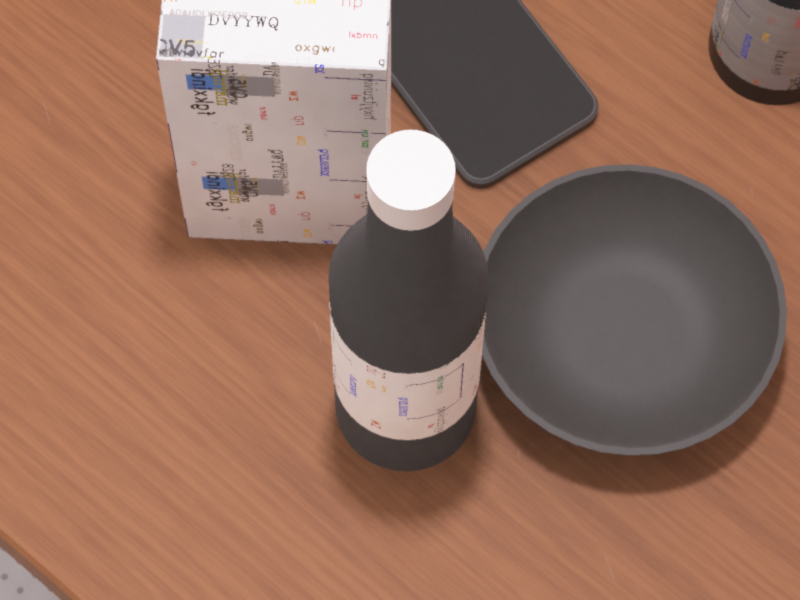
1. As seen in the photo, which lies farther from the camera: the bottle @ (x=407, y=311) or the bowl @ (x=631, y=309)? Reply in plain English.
That would be the bowl.
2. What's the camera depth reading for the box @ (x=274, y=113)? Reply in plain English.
98.4 cm or so.
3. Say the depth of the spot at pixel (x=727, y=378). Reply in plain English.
It's roughly 106.2 cm from the lens.
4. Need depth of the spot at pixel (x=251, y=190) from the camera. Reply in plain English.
It's roughly 105.1 cm from the lens.
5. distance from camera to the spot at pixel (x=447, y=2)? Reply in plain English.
That's 113.6 cm.
